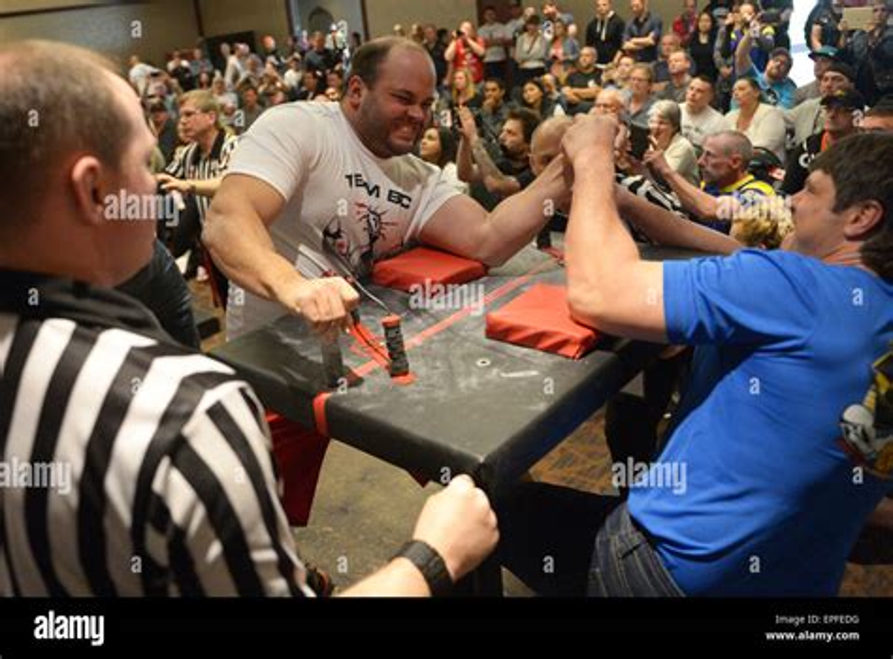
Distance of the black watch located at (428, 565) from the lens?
That's 129.7 centimeters.
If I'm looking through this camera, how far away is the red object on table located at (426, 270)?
The camera is 196.6 centimeters from the red object on table located at (426, 270).
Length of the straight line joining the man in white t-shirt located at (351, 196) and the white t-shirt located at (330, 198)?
I get 4.2 centimeters.
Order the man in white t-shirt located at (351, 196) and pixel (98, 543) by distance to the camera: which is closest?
Should be pixel (98, 543).
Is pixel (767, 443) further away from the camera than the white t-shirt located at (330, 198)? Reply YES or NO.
NO
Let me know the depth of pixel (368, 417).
Depth: 153.6 centimeters.
